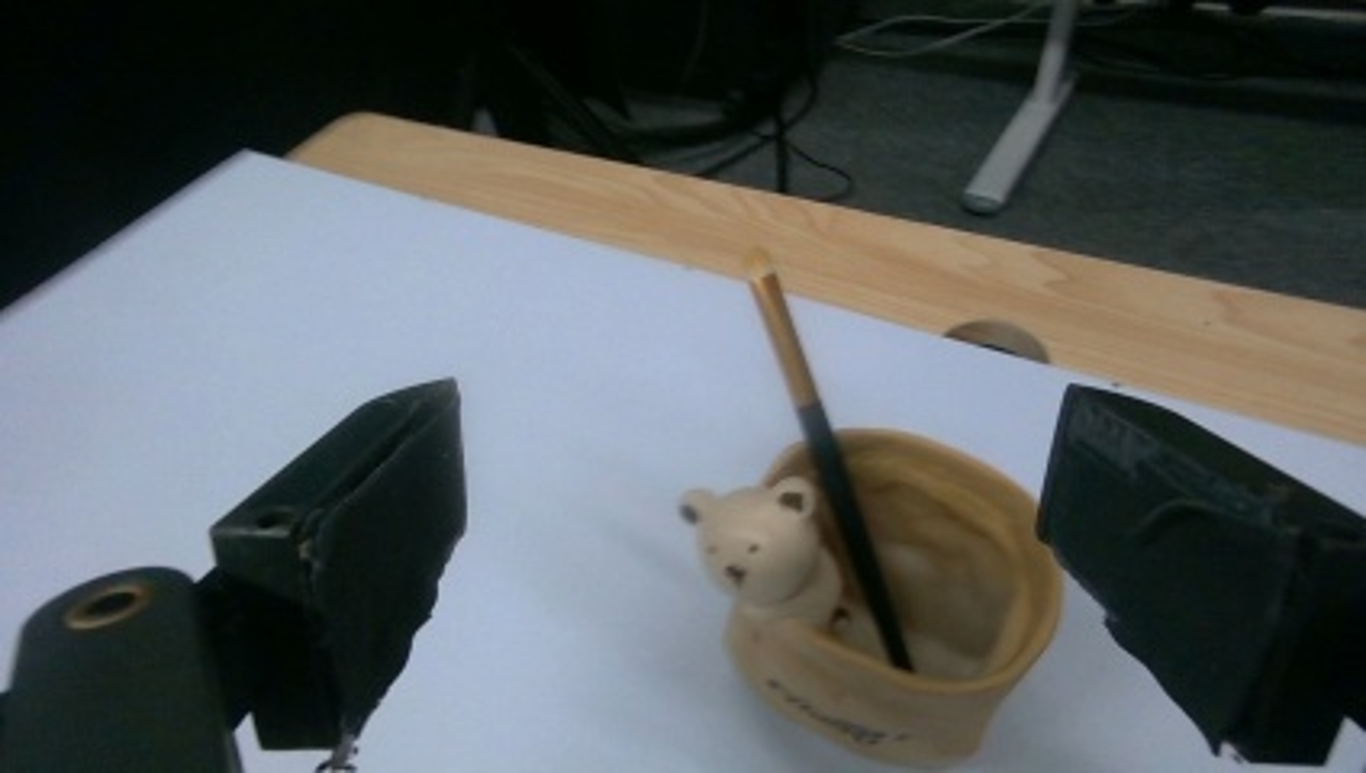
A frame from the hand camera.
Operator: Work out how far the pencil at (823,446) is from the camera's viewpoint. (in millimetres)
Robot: 193 millimetres.
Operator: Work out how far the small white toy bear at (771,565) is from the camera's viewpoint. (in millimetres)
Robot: 154 millimetres.
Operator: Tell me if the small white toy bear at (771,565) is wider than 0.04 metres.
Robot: Nope.
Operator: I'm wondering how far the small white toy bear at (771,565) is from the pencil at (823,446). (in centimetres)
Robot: 4.9 centimetres.
